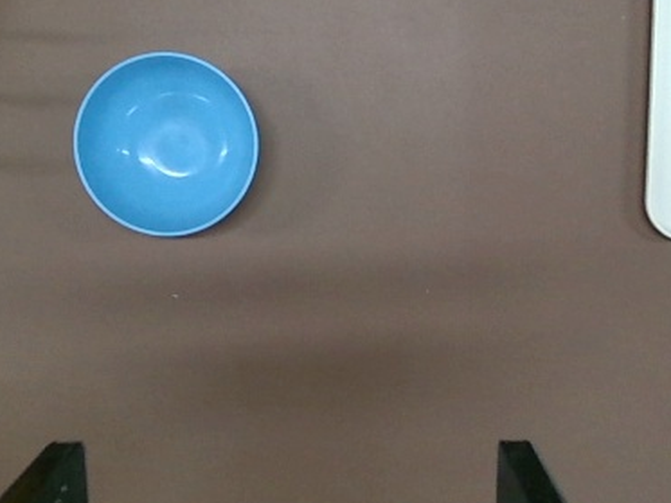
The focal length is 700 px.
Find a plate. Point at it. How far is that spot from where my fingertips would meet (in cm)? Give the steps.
Where the fingertips would meet: pixel (294, 456), depth ≈ 16.4 cm
Plate: pixel (166, 144), depth ≈ 54.5 cm
Forward = object depth − fingertip depth = 54.5 − 16.4 = 38.1 cm
Right of the fingertips ≈ -12.4 cm
Down from the fingertips ≈ -10.0 cm
Distance = √(forward² + right² + down²) = √(38.1² + (-12.4)² + (-10.0)²) = 41.3 cm
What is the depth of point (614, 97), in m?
0.562
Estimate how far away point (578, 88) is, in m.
0.561
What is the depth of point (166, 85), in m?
0.530
